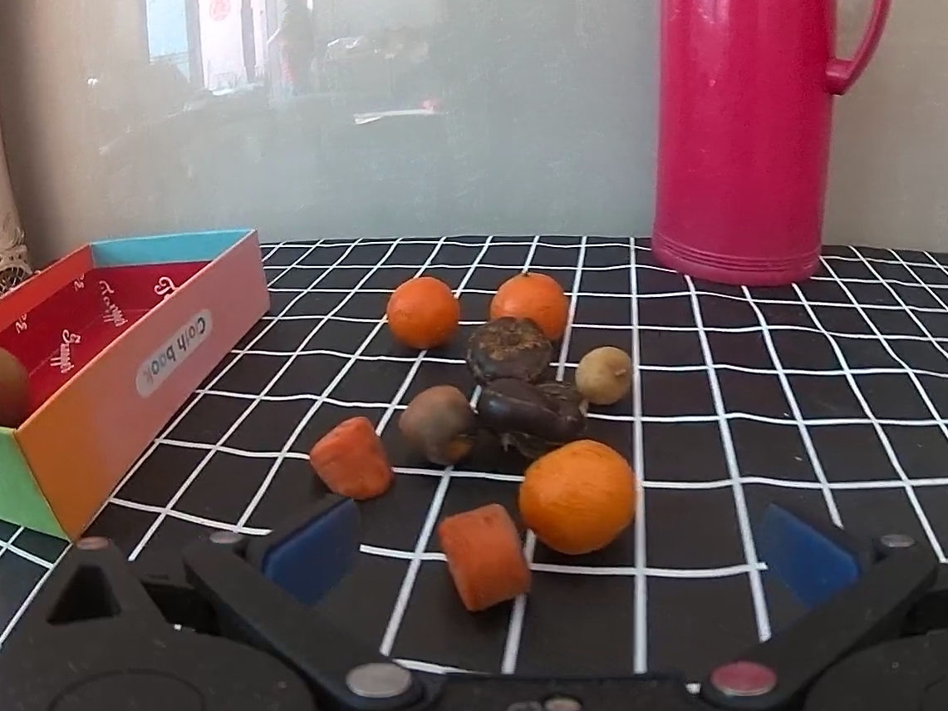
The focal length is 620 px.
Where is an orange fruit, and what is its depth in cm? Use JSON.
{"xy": [580, 495], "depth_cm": 19.0}
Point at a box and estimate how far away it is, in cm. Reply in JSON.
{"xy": [95, 371], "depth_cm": 21.1}
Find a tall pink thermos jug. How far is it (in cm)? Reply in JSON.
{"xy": [751, 66], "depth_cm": 35.8}
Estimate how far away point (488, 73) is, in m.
0.48
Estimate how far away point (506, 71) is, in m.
0.48
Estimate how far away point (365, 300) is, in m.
0.40
